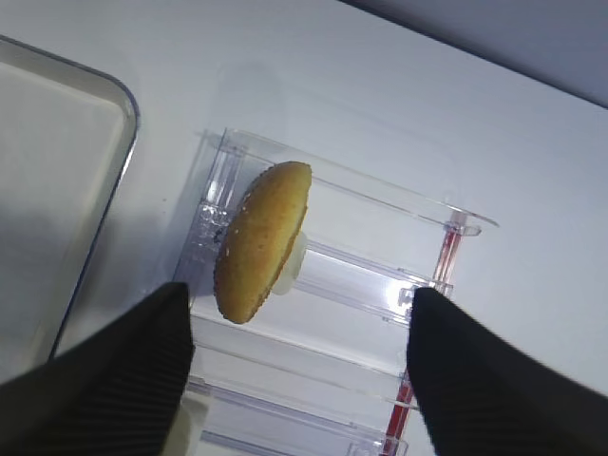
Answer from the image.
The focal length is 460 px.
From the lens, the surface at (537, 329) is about 34 cm away.
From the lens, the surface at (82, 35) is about 30 cm away.
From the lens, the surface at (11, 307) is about 29 cm away.
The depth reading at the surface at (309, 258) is 32 cm.
